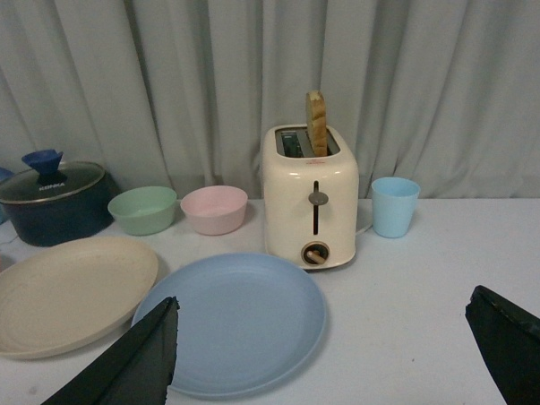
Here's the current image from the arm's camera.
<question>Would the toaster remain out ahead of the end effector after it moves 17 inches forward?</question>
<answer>no</answer>
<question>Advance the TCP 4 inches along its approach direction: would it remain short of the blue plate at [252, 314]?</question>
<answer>yes</answer>
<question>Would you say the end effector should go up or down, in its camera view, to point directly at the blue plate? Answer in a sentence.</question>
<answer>For the fingers to point right at the blue plate, the wrist-cam view says move down.</answer>
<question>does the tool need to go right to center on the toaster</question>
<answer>yes</answer>
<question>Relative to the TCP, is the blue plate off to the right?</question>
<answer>no</answer>
